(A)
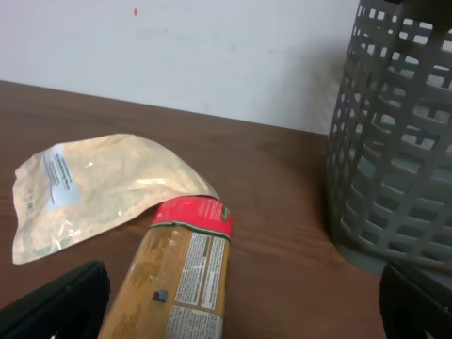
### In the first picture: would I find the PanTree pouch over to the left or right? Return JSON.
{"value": "left"}

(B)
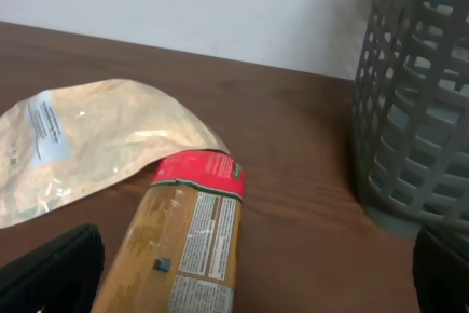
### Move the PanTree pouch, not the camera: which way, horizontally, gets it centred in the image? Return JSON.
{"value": "right"}

